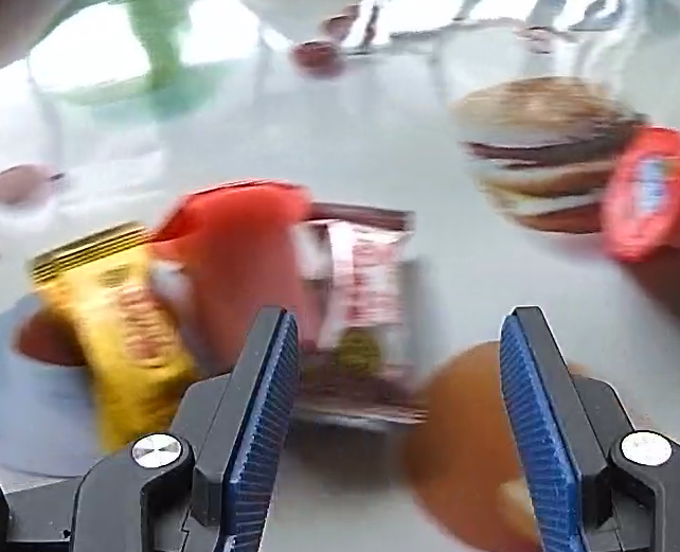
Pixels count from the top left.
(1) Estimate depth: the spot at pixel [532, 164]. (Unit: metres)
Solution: ~0.236 metres
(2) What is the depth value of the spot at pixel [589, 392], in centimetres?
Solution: ~9.4 centimetres
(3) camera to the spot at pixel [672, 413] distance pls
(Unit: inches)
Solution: ~7.2 inches
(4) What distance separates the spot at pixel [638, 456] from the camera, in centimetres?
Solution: ~7.8 centimetres
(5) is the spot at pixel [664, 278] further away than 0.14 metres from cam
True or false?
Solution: true
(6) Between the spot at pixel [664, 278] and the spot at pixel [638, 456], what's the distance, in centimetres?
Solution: ~15.4 centimetres
